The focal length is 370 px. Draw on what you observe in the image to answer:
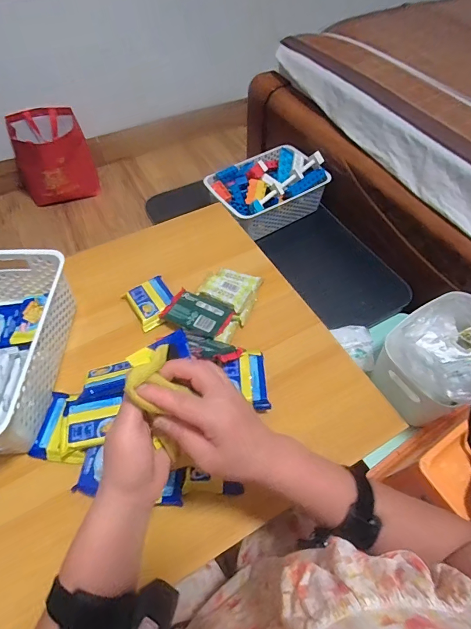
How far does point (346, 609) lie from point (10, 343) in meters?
0.589

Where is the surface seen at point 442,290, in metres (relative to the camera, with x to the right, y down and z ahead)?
(0.486, -0.055, 0.864)

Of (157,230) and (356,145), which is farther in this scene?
(356,145)

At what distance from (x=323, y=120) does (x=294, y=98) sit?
0.137 meters

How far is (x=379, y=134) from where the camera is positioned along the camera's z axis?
93.0 centimetres

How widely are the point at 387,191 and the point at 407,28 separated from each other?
74.7cm

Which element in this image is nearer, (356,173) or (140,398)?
(140,398)

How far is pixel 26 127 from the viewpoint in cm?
150.0

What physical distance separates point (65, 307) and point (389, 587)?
55.9cm

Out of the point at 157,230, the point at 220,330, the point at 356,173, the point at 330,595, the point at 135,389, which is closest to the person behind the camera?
the point at 330,595

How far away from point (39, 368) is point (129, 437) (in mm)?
262

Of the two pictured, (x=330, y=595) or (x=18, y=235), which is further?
(x=18, y=235)

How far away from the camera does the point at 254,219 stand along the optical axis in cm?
96.4

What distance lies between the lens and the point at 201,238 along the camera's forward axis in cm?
78.9

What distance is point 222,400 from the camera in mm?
349

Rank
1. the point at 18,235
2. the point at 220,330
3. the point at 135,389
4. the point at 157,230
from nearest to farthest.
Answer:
the point at 135,389 → the point at 220,330 → the point at 157,230 → the point at 18,235

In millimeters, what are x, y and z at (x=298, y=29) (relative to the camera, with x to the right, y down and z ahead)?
(322, -1462, 1896)

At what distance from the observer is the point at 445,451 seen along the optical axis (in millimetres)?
578

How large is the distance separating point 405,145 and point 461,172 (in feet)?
0.490

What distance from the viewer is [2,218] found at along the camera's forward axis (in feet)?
5.222

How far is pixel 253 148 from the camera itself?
1.381 m

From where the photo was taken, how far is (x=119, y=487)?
327 millimetres

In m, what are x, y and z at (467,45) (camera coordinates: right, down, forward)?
(0.702, -0.813, 1.113)
